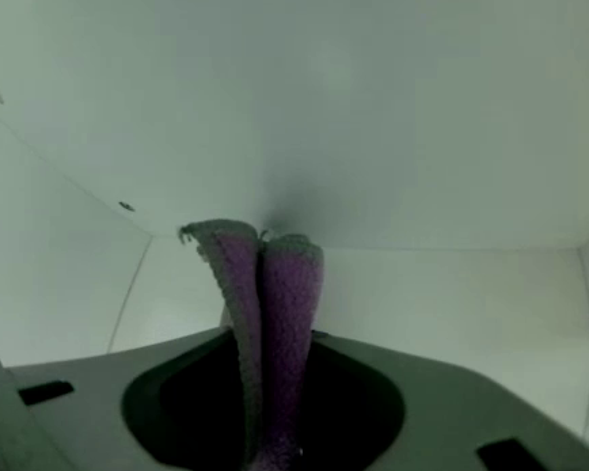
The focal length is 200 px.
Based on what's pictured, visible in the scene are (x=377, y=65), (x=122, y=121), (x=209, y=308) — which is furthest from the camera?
(x=209, y=308)

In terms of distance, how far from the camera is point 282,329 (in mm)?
80

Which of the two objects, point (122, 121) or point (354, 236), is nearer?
point (122, 121)

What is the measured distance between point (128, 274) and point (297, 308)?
193 mm

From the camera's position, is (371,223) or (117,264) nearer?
(371,223)

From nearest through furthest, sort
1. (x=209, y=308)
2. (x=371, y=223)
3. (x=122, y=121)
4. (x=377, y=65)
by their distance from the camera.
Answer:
(x=377, y=65)
(x=122, y=121)
(x=371, y=223)
(x=209, y=308)

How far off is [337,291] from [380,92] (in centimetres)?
10.3

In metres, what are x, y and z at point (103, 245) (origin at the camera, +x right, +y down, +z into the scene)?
(-0.178, 0.011, 0.143)

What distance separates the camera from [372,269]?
0.400ft

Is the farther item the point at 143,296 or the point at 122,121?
the point at 143,296

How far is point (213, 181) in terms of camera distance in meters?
0.10

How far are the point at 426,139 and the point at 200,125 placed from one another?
8.0 cm

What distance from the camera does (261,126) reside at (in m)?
0.07

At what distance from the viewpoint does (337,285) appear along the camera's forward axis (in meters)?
0.12

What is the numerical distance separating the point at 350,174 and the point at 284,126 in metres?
0.03

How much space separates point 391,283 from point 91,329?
0.819ft

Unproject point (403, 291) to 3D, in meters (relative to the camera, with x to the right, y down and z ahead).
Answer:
(0.063, 0.032, 0.112)

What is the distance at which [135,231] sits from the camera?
0.17m

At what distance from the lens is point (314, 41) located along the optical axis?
3.9cm

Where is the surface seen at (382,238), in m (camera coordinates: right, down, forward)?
(0.051, 0.002, 0.117)

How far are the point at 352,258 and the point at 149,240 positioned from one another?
20.4 centimetres

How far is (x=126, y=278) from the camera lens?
16.7cm

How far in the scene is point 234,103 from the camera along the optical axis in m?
0.06
